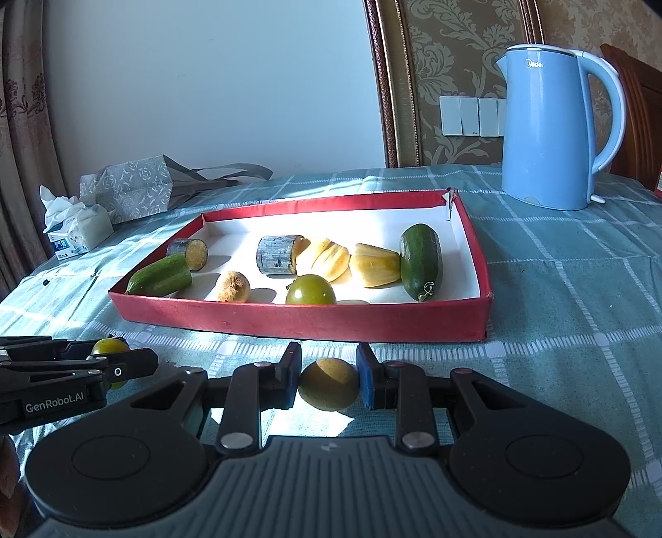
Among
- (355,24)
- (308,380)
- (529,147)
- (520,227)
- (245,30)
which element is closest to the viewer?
(308,380)

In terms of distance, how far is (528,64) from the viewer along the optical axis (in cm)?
27.3

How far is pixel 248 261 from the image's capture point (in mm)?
306

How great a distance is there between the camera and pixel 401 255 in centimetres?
23.4

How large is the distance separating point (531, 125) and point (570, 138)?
0.059m

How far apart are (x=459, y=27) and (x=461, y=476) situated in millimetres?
744

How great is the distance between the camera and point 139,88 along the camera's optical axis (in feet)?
2.271

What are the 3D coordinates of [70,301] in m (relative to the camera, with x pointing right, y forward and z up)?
(-0.346, 0.307, -0.035)

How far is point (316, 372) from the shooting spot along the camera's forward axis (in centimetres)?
12.2

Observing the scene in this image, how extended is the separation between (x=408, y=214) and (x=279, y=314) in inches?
7.88

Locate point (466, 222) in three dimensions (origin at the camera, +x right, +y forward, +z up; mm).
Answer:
(117, 241, 44)

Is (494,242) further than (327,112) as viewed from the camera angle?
No

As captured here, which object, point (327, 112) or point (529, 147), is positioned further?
point (327, 112)

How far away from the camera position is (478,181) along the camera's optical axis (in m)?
0.446

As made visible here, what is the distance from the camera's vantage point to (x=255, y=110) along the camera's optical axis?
676 millimetres

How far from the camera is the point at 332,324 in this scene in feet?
0.607

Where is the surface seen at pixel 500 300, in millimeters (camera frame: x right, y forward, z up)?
(126, 202, -19)

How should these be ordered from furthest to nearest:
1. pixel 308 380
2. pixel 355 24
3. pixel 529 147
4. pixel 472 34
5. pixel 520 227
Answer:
pixel 355 24
pixel 472 34
pixel 529 147
pixel 520 227
pixel 308 380

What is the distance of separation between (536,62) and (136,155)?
104.7cm

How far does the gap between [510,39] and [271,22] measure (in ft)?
1.825

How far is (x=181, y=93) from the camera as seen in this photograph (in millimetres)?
684

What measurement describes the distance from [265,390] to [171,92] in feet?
3.018

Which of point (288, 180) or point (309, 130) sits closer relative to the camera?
point (288, 180)
